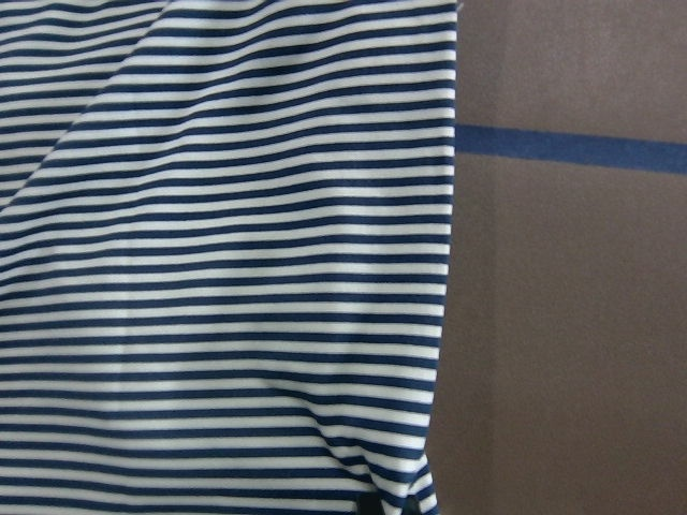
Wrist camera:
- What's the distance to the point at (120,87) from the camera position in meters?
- Approx. 0.183 m.
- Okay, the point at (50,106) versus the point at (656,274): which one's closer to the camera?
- The point at (656,274).
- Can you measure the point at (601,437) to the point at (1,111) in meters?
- Approx. 0.248 m.
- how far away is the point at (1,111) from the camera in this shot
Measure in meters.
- Approx. 0.198 m.
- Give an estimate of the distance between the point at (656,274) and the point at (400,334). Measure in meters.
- Approx. 0.082 m.
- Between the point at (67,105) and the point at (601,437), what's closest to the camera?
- The point at (601,437).
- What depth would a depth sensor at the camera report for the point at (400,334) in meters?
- Approx. 0.154 m.
